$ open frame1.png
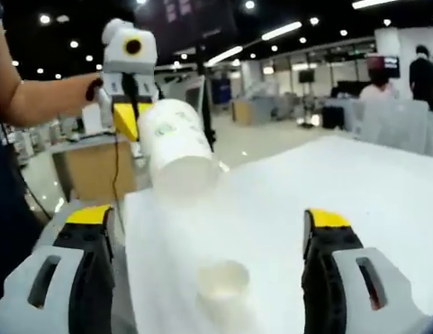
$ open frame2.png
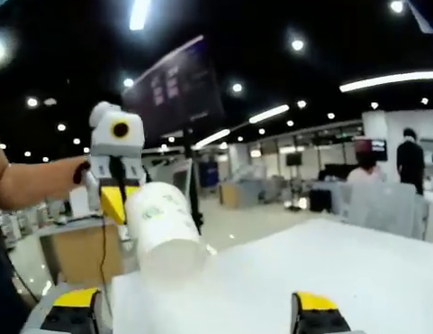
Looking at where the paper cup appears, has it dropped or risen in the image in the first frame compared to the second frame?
Risen
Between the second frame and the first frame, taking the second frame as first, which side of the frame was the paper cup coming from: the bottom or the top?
The bottom
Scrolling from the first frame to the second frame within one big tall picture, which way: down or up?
Up
